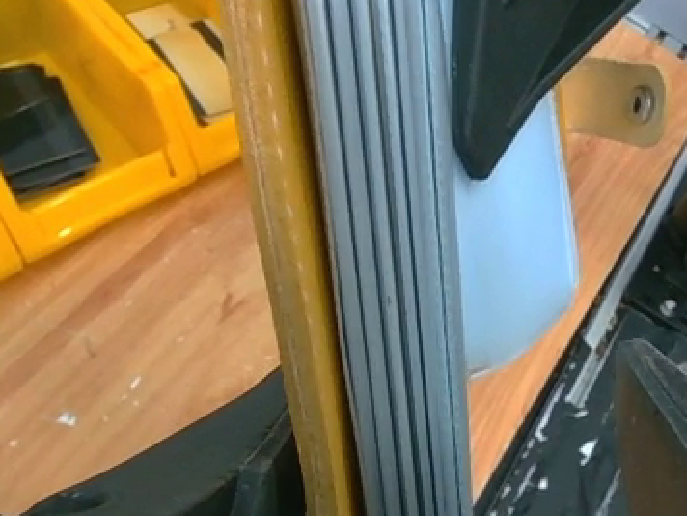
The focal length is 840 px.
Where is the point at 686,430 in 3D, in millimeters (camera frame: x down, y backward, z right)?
(20, -93, 40)

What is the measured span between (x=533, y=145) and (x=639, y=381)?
0.276ft

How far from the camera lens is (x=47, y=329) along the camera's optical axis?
53.8 centimetres

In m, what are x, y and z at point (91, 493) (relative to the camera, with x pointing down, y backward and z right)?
(0.022, -0.082, -0.023)

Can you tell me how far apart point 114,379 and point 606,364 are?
331mm

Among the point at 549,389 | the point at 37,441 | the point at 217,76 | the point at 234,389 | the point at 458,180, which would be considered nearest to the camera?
the point at 458,180

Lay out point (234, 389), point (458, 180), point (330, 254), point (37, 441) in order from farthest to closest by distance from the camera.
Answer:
point (234, 389) > point (37, 441) > point (458, 180) > point (330, 254)

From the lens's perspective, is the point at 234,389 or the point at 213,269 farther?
the point at 213,269

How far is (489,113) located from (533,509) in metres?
0.413

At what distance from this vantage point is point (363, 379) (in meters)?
0.109

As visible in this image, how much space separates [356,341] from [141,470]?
0.030 meters

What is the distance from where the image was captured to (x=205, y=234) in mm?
592

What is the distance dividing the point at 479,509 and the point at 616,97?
370 millimetres

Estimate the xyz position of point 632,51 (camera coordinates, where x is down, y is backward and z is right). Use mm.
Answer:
(-208, -798, 289)

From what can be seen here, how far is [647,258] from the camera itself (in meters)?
0.646

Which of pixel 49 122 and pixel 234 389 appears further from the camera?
pixel 49 122

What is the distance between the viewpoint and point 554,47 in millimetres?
185

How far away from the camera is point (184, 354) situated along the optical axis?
54.3 cm

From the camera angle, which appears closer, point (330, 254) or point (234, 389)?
point (330, 254)

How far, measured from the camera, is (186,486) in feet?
0.273

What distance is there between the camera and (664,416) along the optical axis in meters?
0.098

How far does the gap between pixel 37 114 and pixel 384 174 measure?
54.9 centimetres

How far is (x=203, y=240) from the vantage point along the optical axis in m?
0.590
